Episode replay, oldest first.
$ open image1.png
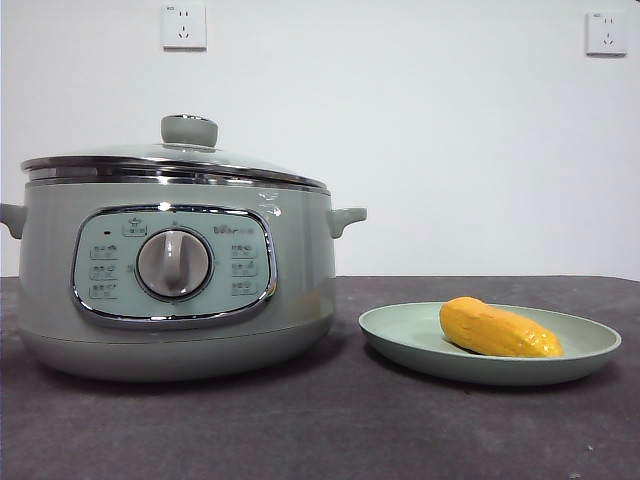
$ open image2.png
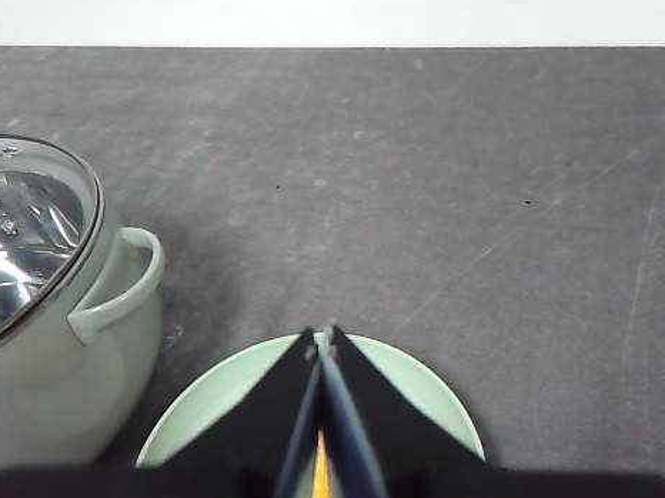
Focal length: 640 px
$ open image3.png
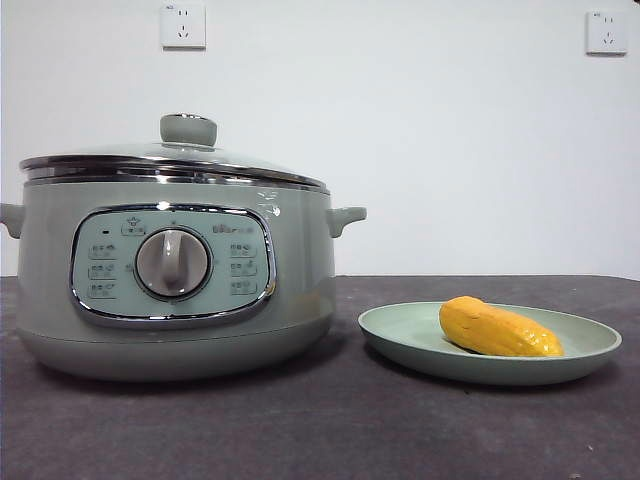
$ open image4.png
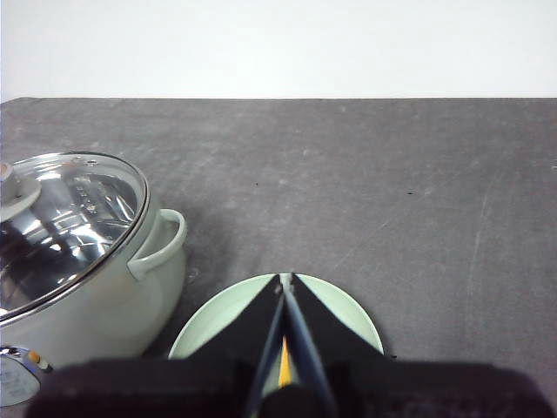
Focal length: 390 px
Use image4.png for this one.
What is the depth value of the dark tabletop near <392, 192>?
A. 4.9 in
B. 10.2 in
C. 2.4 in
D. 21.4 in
D

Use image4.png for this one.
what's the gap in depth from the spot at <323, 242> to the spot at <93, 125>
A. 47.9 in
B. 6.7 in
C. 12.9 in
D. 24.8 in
C

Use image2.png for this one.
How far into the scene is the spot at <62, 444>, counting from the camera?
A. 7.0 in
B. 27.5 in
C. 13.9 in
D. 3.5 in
C

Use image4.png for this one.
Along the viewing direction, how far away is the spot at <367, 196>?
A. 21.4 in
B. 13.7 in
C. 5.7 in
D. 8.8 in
A

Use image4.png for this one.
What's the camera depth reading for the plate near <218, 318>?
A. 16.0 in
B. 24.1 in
A

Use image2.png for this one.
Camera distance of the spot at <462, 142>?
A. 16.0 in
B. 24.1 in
B

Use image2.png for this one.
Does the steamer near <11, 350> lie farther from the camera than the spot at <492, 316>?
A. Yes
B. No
B

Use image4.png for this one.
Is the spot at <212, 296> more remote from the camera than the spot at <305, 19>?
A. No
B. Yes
A

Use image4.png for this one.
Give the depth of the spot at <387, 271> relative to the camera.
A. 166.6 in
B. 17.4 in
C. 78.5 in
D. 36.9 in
B

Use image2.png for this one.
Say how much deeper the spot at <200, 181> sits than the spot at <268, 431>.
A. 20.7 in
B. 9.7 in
A

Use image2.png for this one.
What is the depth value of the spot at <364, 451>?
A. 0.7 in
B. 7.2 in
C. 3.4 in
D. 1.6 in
C

